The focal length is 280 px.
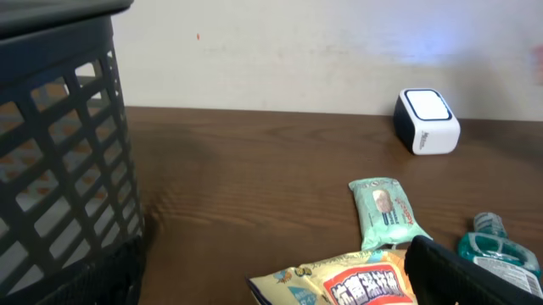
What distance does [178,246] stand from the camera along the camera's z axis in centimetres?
34.7

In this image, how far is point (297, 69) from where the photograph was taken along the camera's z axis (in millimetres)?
594

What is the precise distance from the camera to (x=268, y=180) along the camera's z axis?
1.487 feet

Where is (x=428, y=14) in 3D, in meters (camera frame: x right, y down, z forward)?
(0.294, -0.264, 0.520)

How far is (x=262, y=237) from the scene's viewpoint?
361 mm

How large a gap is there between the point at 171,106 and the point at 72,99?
1.648ft

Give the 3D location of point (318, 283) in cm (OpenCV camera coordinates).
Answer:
(4.5, 13.1, 27.6)

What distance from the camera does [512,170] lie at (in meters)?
0.484

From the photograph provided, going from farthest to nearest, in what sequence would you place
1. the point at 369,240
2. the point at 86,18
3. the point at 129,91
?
1. the point at 129,91
2. the point at 369,240
3. the point at 86,18

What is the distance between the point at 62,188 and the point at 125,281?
0.429 feet

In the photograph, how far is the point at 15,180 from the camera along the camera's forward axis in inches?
5.72

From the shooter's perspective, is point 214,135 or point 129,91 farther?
point 129,91

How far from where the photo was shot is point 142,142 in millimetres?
536

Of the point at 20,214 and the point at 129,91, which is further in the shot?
the point at 129,91

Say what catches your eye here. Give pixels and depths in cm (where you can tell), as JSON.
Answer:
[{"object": "pale green wipes pack", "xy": [386, 207], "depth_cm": 36.0}, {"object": "blue mouthwash bottle", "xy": [501, 250], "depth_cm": 31.3}, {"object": "yellow snack bag", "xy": [356, 284], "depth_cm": 26.8}, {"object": "dark grey mesh basket", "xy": [59, 143]}]

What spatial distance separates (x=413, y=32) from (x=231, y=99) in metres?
0.405

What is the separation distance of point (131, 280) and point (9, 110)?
122 millimetres

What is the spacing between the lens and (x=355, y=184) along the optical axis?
1.392ft
